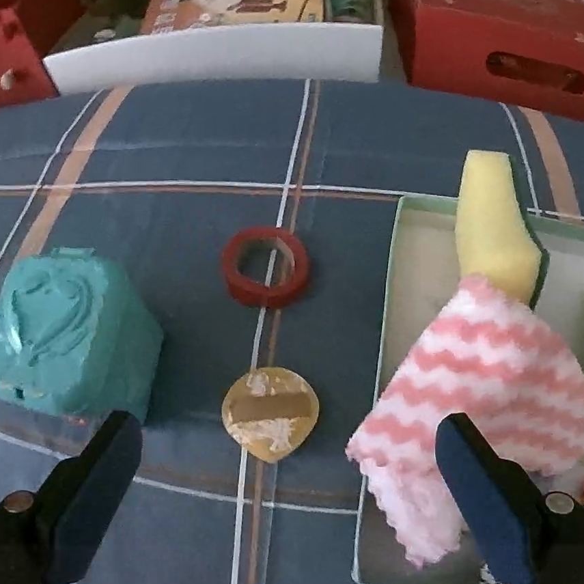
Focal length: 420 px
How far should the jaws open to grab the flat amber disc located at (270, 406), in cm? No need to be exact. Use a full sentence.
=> The real-world width of the flat amber disc located at (270, 406) is close to 5 cm.
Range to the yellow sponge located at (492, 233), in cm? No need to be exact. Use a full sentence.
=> The estimated depth of the yellow sponge located at (492, 233) from the camera is 18 cm.
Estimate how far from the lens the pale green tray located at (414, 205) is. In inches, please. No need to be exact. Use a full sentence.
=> The pale green tray located at (414, 205) appears at a camera distance of 10 in.
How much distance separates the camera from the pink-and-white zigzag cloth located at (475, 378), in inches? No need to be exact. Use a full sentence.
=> The distance between the lens and the pink-and-white zigzag cloth located at (475, 378) is 6 in.
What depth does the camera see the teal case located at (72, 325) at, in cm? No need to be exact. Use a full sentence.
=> The camera is separated from the teal case located at (72, 325) by 18 cm.
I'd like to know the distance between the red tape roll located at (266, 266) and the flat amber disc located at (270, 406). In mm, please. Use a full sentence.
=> The estimated distance from the flat amber disc located at (270, 406) to the red tape roll located at (266, 266) is 100 mm.
